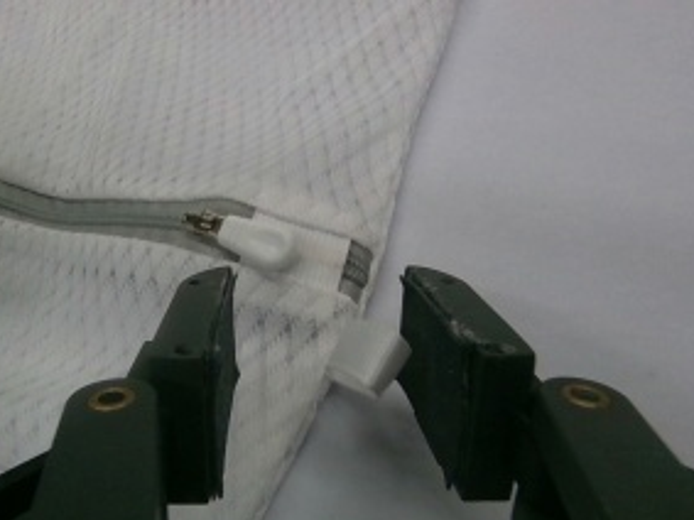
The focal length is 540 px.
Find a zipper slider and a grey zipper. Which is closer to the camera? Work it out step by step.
Zipper slider: at (261, 241), depth ~ 12.6 cm
Grey zipper: at (138, 219), depth ~ 15.1 cm
Depths: 12.6 < 15.1
Answer: zipper slider
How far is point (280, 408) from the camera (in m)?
0.12
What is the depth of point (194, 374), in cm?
7.1
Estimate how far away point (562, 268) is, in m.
0.12
